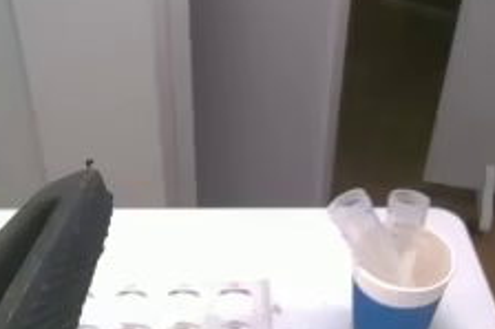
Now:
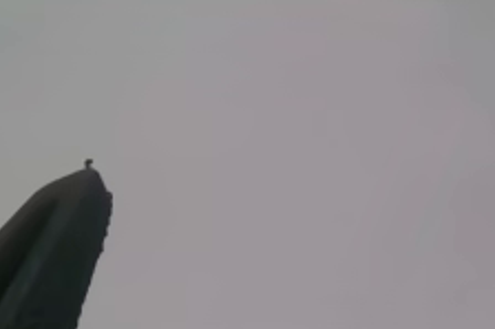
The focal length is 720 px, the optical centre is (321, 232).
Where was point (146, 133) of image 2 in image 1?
out of view
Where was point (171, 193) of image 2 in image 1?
out of view
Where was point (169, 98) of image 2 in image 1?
out of view
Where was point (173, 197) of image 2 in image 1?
out of view
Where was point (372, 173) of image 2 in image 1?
out of view
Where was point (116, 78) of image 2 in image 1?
out of view
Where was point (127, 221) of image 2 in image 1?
out of view
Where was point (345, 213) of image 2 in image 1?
out of view
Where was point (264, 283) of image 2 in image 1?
out of view
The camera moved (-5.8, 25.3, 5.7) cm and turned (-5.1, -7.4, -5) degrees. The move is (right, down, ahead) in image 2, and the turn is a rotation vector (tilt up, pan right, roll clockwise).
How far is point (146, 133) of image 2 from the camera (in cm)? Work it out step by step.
Same point in image 1: out of view, so can't triangulate
Estimated depth ~ 34.8 cm
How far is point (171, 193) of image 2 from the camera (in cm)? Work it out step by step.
Same point in image 1: out of view, so can't triangulate
Estimated depth ~ 32.2 cm
